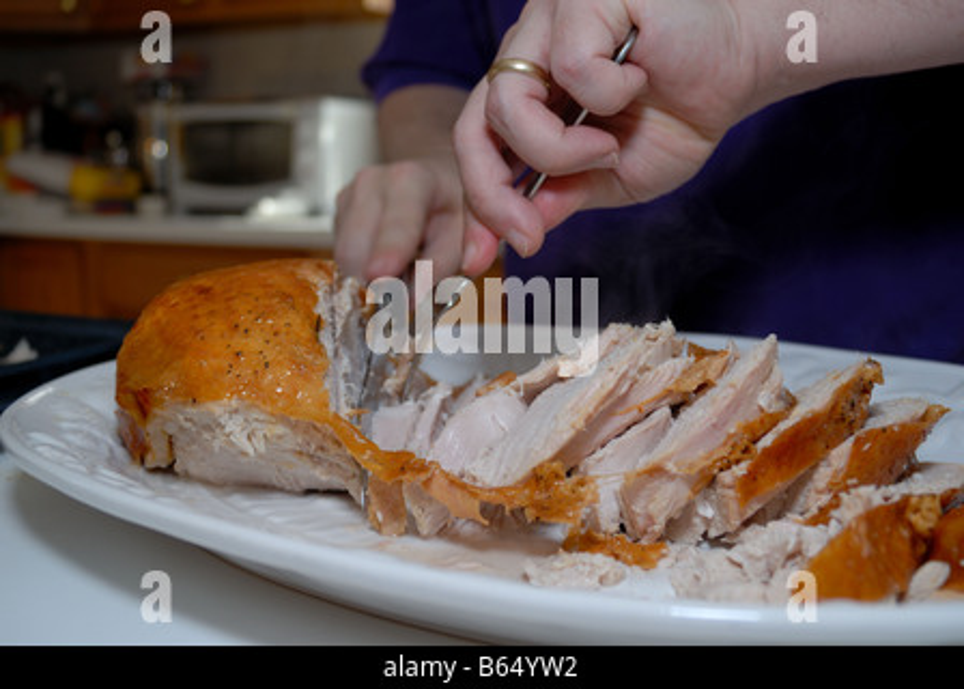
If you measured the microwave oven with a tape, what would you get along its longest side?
Around 0.44 m long.
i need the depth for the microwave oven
Its depth is about 2.79 m.
